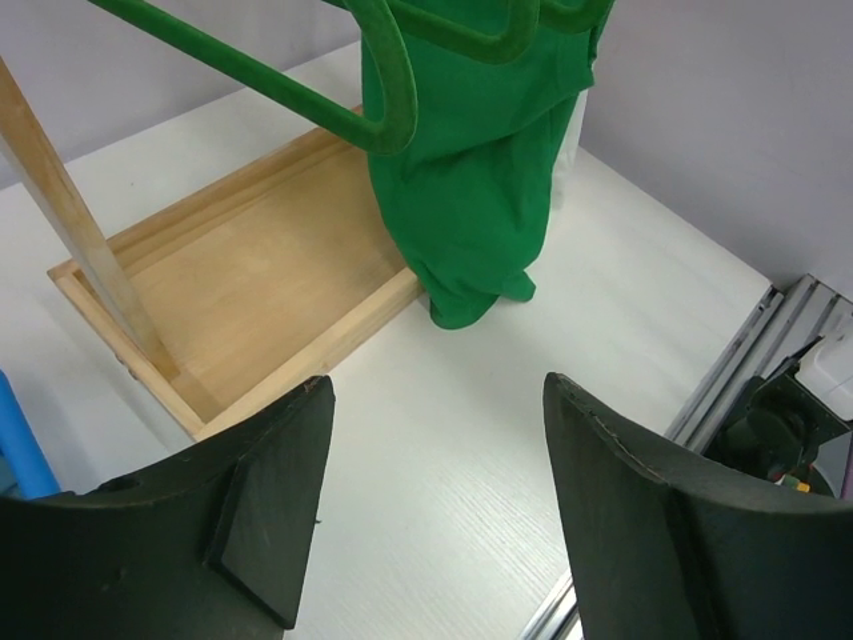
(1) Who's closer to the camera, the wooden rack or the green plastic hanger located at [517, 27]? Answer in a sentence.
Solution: In the comparison between the wooden rack and the green plastic hanger located at [517, 27], the closer to the camera is the green plastic hanger.
